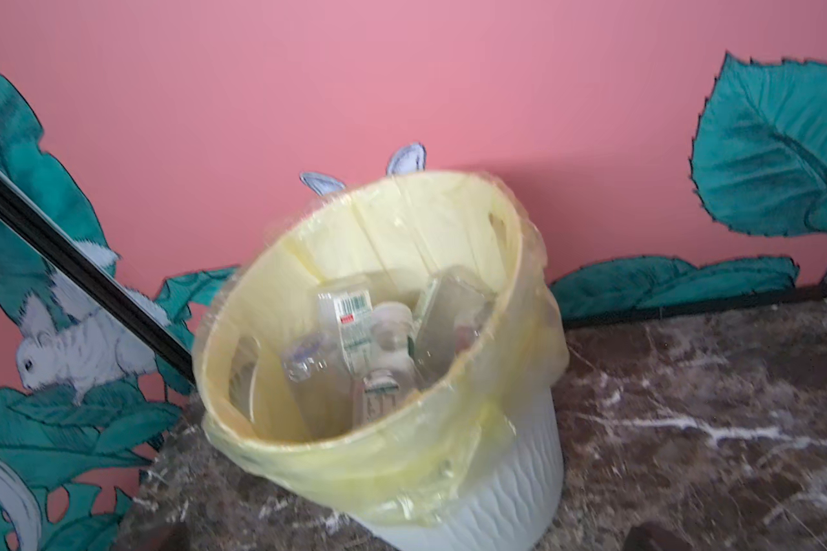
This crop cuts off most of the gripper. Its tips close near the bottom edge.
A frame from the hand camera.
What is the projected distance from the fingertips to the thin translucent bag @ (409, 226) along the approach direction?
Approximately 35.6 cm.

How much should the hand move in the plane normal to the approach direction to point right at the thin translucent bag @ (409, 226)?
0.5 cm to the right; 5.0 cm down.

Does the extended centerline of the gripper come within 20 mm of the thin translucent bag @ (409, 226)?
No.

